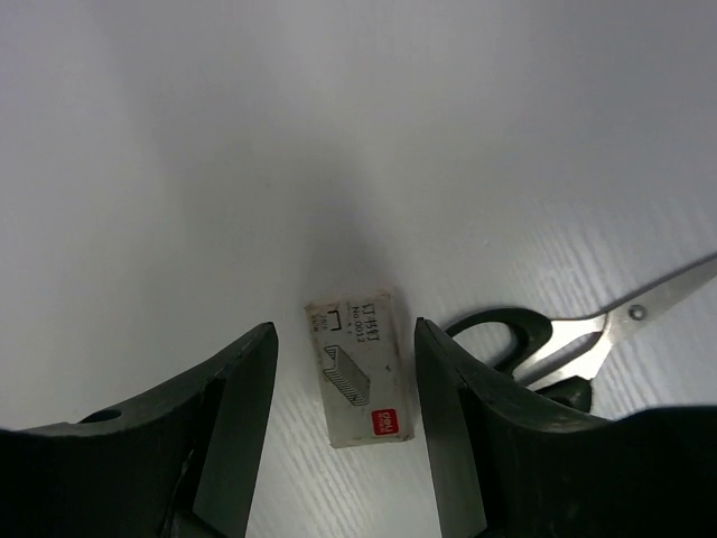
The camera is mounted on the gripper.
In camera coordinates, pixel (197, 376) has a depth of 4 in.
Pixel (252, 267) appears at a camera distance of 7 in.
The range from the camera to pixel (314, 387) is 7 in.
The estimated depth of pixel (561, 388) from the camera is 6 in.
From the lens, pixel (418, 476) is about 7 in away.
The distance separating pixel (252, 267) and pixel (197, 376) is roughly 3 in.
The estimated distance from pixel (418, 476) to pixel (30, 343) is 7 in.
Pixel (211, 117) lies at roughly 7 in from the camera.
